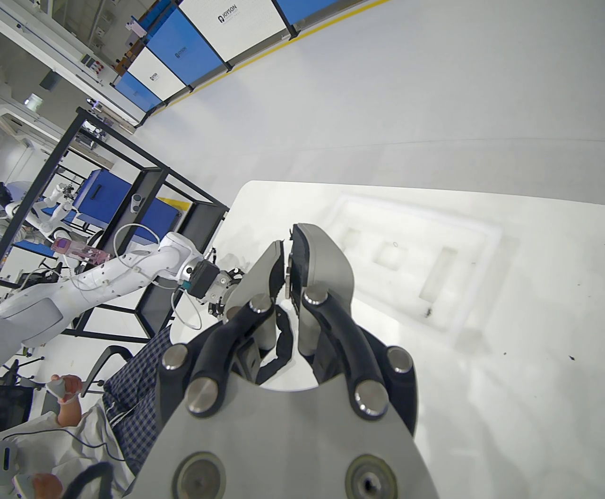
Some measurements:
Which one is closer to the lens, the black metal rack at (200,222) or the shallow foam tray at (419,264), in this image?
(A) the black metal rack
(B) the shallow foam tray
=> B
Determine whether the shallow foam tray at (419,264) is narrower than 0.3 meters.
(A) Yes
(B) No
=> A
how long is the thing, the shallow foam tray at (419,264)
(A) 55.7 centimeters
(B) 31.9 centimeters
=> B
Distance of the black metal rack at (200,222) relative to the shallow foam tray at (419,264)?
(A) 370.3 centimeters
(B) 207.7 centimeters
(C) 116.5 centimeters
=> C
